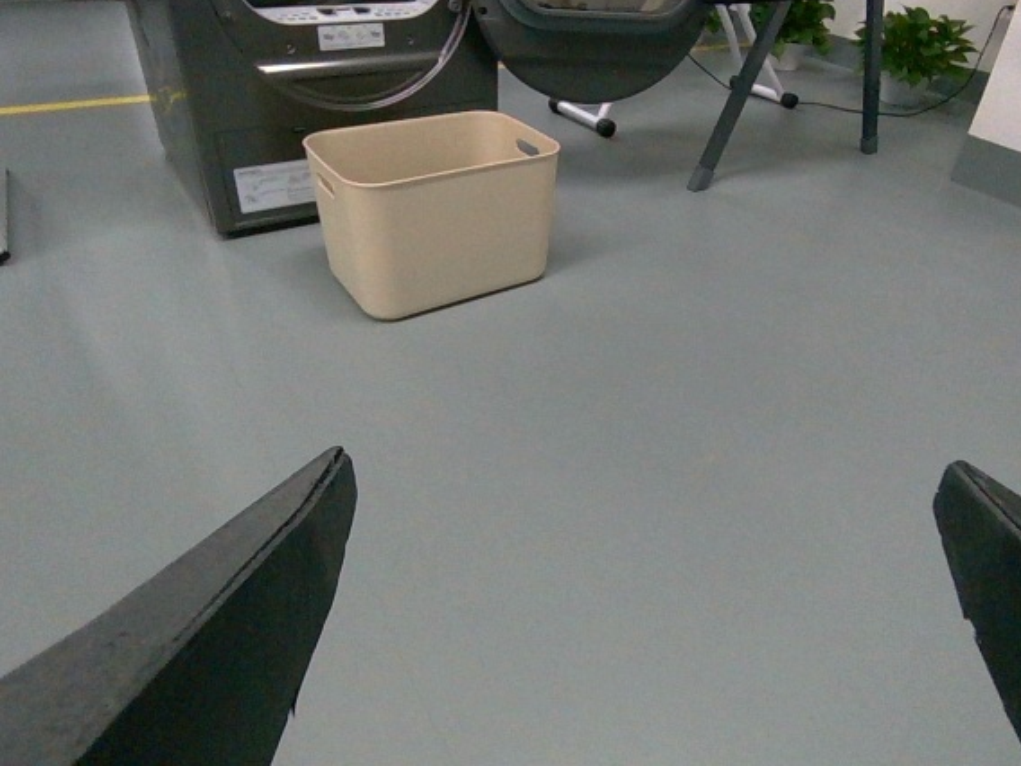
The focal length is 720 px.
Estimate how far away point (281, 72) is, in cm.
125.0
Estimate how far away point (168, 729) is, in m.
0.06
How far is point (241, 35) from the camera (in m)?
1.19
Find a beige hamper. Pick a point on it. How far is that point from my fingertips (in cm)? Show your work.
Where the fingertips would meet: pixel (646, 475), depth: about 10.2 cm
Beige hamper: pixel (398, 207), depth: about 107.3 cm
Ahead = object depth - fingertip depth = 107.3 - 10.2 = 97.1 cm
Right of the fingertips: about -27.4 cm
Down from the fingertips: about -22.4 cm
Total distance = sqrt(ahead^2 + right^2 + down^2) = sqrt(97.1^2 + (-27.4)^2 + (-22.4)^2) = 103.3 cm
